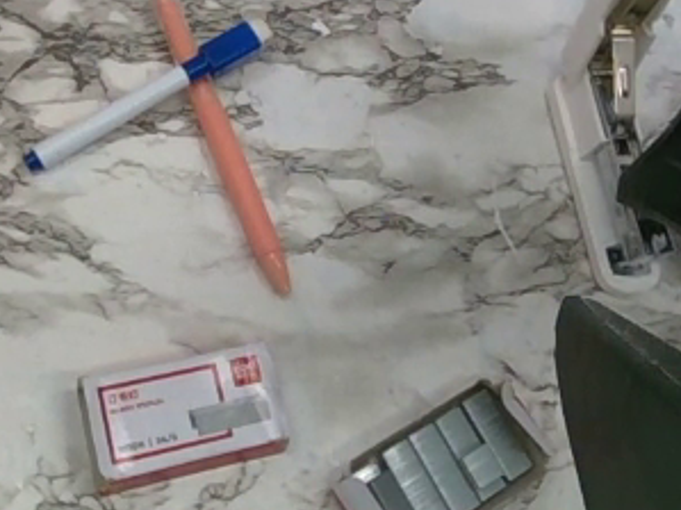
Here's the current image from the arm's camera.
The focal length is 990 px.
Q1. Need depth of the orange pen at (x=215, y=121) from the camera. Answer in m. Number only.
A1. 0.396

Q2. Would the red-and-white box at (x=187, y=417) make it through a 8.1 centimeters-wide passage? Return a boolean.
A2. true

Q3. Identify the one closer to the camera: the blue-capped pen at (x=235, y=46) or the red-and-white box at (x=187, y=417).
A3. red-and-white box

